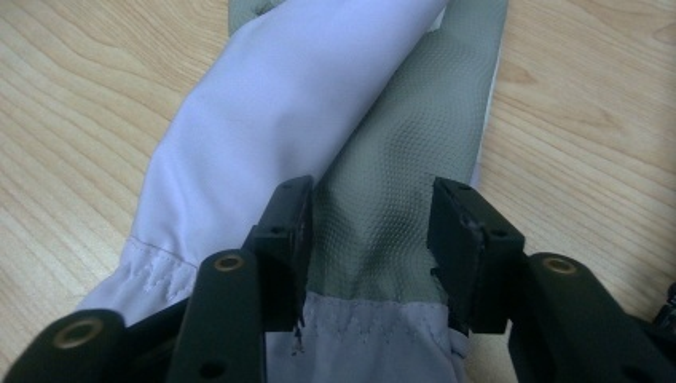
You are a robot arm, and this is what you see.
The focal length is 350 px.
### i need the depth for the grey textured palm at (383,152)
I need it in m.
0.110m

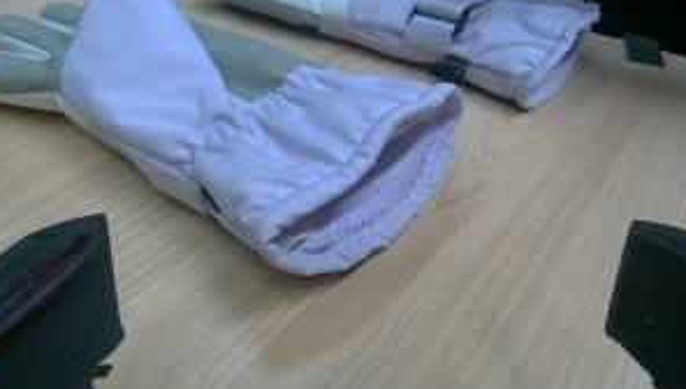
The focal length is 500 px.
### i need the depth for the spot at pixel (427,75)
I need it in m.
0.297m

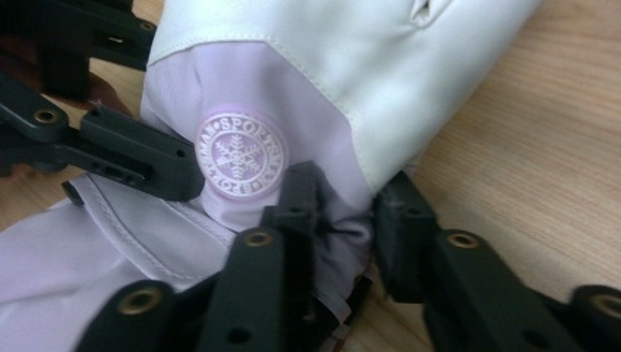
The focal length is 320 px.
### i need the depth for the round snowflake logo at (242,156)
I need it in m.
0.090m

